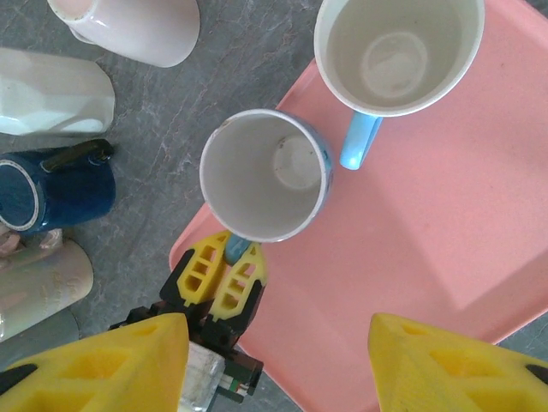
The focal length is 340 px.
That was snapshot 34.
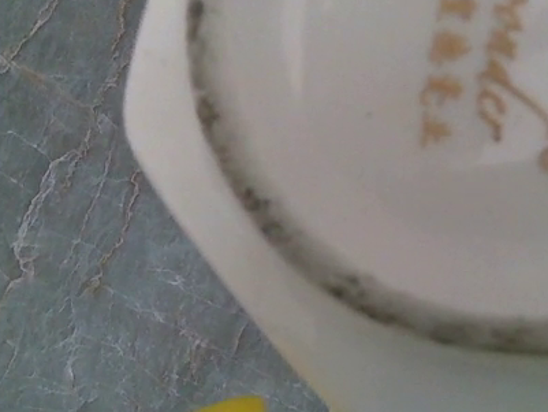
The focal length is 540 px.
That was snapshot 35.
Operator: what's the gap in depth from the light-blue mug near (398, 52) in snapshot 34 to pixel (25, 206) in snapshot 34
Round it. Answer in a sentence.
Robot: From the viewpoint, pixel (25, 206) in snapshot 34 is farther than the light-blue mug near (398, 52) in snapshot 34 by approximately 0.06 meters.
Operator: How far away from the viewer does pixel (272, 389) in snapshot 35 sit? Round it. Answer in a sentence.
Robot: The distance from the camera to pixel (272, 389) in snapshot 35 is 0.15 meters.
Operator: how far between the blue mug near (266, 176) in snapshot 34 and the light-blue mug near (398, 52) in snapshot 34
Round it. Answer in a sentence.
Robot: The distance separating the blue mug near (266, 176) in snapshot 34 and the light-blue mug near (398, 52) in snapshot 34 is roughly 0.14 meters.
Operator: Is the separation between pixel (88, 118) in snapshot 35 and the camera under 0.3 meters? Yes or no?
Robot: yes
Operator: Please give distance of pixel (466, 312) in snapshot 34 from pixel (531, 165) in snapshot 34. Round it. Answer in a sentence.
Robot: The straight-line distance between pixel (466, 312) in snapshot 34 and pixel (531, 165) in snapshot 34 is 0.13 meters.
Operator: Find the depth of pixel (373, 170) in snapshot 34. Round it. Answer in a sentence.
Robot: The range from the camera to pixel (373, 170) in snapshot 34 is 0.29 meters.
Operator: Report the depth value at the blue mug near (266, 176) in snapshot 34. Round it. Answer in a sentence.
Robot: Seen from the camera, the blue mug near (266, 176) in snapshot 34 lies at a depth of 0.28 meters.
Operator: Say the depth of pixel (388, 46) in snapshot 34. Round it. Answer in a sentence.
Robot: The depth of pixel (388, 46) in snapshot 34 is 0.26 meters.
